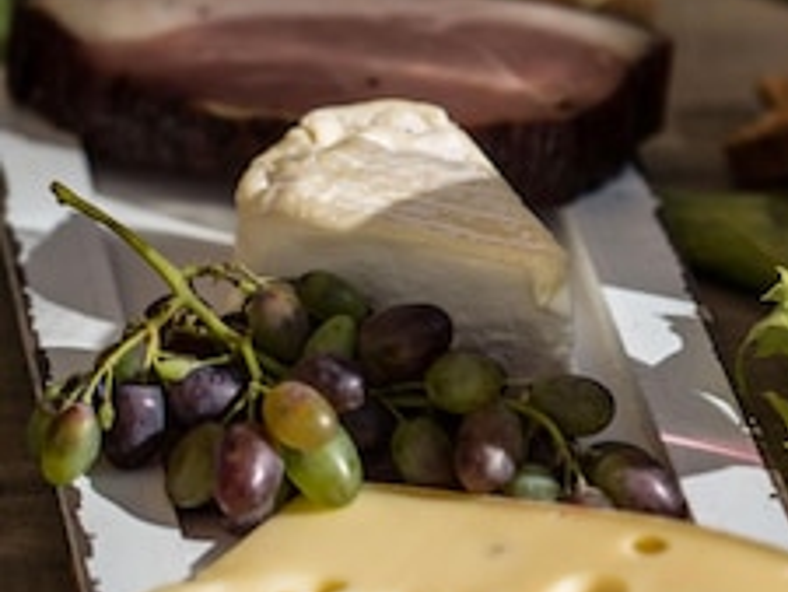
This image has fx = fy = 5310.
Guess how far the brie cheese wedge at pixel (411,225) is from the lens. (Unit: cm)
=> 113.2 cm
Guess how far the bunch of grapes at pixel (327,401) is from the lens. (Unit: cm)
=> 109.6 cm
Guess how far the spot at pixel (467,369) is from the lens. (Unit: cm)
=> 110.6 cm
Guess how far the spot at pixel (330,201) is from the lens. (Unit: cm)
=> 113.7 cm
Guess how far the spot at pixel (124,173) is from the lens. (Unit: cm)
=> 127.3 cm
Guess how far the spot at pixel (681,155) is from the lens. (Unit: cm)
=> 132.6 cm
